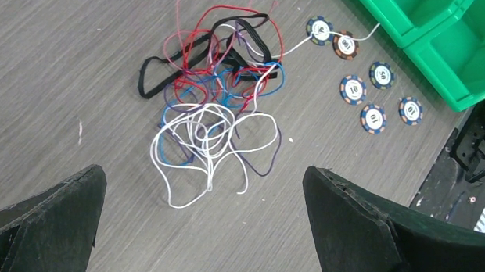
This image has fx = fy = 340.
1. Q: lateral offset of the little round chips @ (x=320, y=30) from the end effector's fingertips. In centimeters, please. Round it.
Estimate: 14 cm to the right.
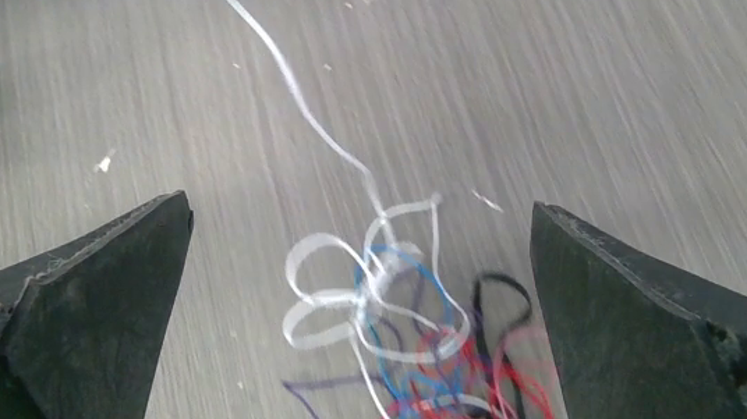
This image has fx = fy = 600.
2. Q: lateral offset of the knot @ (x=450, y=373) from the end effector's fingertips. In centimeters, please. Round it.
Estimate: 6 cm to the right.
